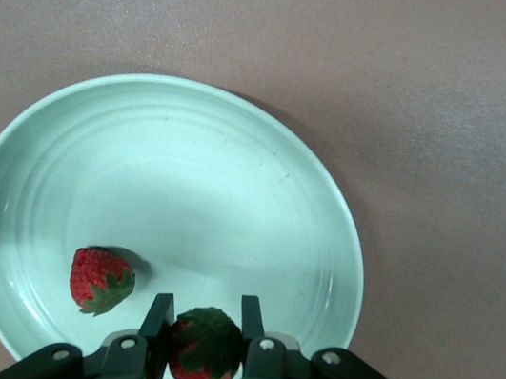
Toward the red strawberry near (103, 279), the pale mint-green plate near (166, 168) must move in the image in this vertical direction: down.
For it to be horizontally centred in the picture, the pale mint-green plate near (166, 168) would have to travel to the right.
